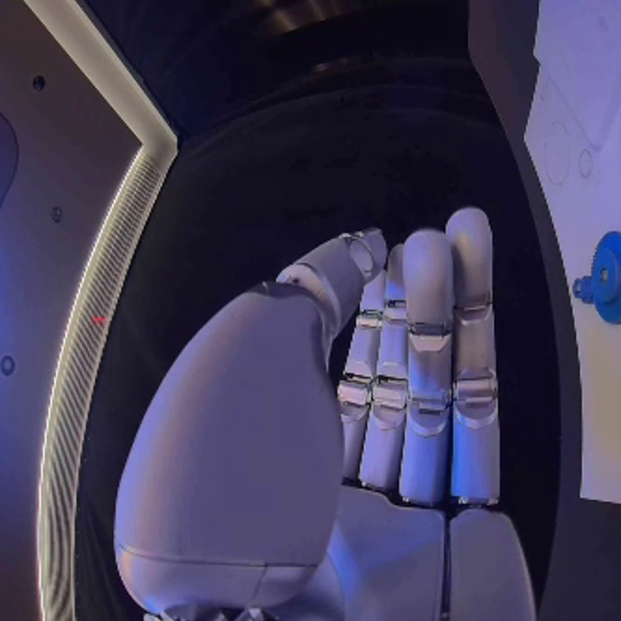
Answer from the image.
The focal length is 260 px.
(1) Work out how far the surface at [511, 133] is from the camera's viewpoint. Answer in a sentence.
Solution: The range from the camera to the surface at [511, 133] is 12.2 in.
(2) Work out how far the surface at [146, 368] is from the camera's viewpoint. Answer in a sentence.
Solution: The range from the camera to the surface at [146, 368] is 33.5 in.
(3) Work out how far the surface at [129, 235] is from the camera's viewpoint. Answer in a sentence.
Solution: The range from the camera to the surface at [129, 235] is 51.4 in.
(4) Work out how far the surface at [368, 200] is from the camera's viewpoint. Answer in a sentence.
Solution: The range from the camera to the surface at [368, 200] is 25.9 in.
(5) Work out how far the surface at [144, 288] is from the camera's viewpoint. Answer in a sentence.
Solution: The range from the camera to the surface at [144, 288] is 42.0 in.
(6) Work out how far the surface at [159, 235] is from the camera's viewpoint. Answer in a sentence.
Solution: The range from the camera to the surface at [159, 235] is 46.6 in.
